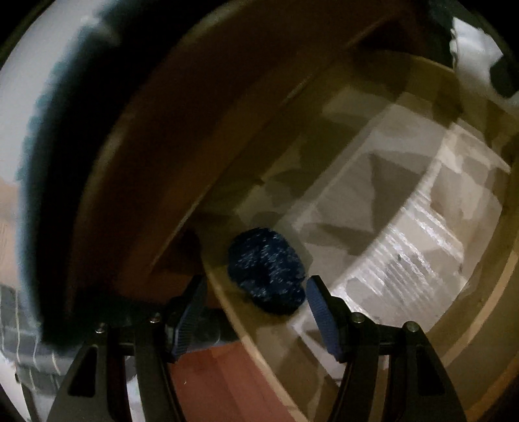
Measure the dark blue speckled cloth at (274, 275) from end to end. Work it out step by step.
Real span ≈ 9.2 cm
Edges: (236, 237), (302, 303)
Span in the image = √((302 - 236)² + (303 - 237)²) = 93 px
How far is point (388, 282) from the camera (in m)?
0.138
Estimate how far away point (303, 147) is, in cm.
23.7
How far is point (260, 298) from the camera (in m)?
0.173
